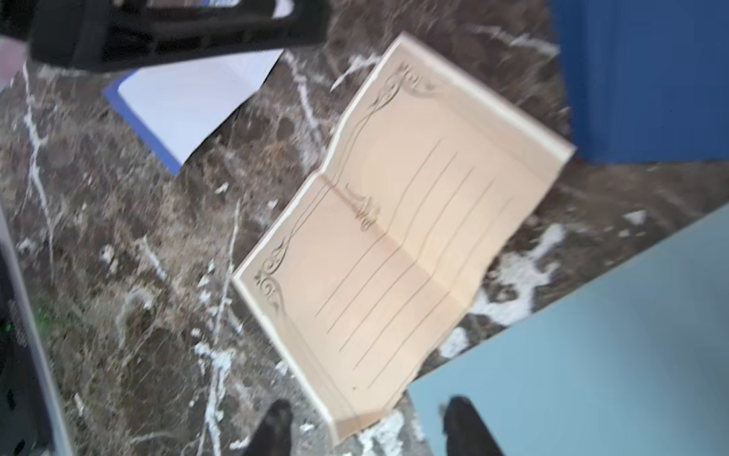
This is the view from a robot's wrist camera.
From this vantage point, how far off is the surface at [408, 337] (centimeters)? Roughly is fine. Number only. 25
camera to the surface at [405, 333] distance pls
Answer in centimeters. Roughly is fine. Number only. 25
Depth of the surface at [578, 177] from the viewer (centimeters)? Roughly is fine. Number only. 23
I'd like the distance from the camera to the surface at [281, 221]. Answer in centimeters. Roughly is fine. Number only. 30
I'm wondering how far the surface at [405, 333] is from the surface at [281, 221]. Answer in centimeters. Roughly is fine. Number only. 11
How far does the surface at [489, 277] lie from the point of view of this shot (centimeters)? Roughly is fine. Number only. 24
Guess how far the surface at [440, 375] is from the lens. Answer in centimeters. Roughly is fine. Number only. 24
